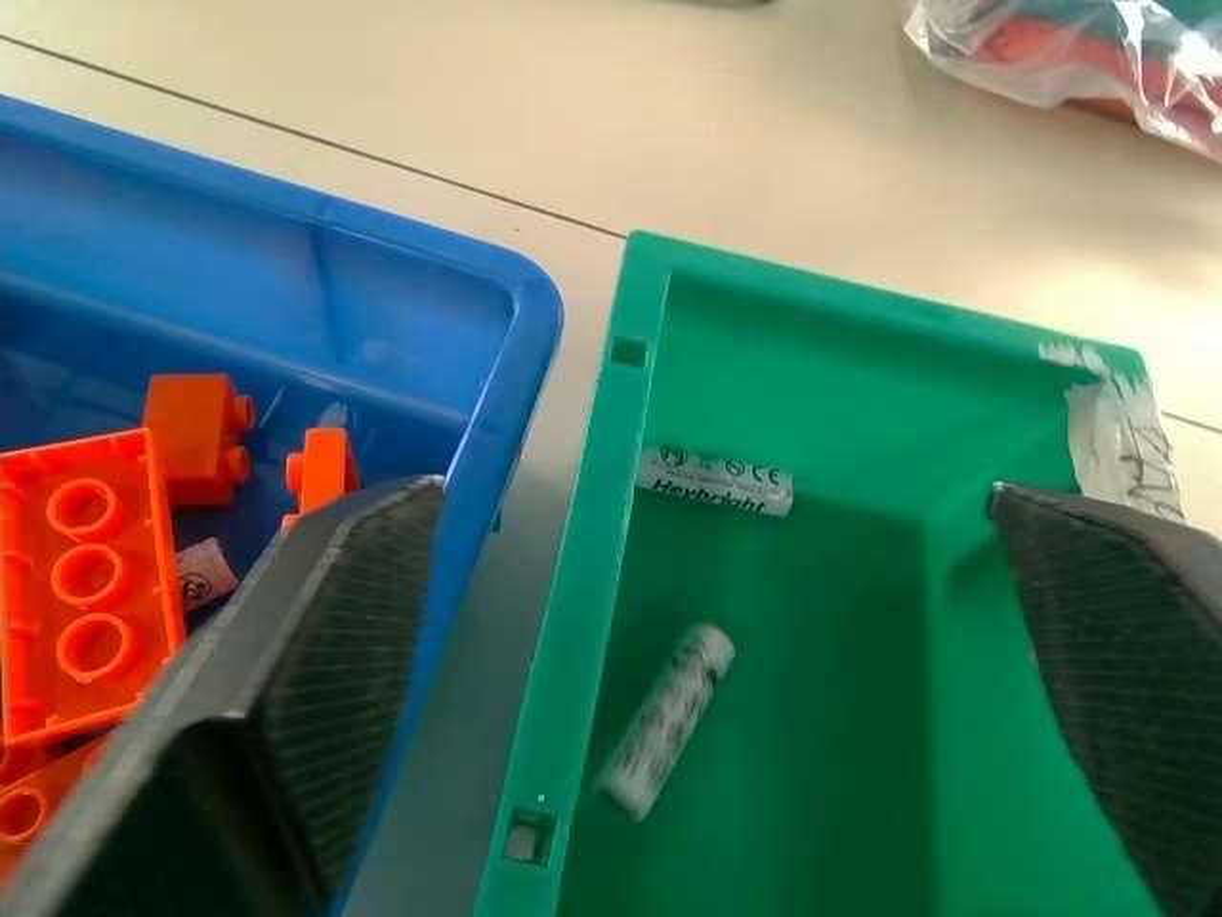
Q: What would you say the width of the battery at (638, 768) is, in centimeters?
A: Approximately 1.4 centimeters.
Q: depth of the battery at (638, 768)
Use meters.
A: Looks like 0.182 meters.
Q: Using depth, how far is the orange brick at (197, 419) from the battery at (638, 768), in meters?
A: It comes to 0.145 meters.
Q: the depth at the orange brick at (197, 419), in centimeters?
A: Around 19.7 centimeters.
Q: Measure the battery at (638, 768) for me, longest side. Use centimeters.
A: I'd put the battery at (638, 768) at 5.1 centimeters.
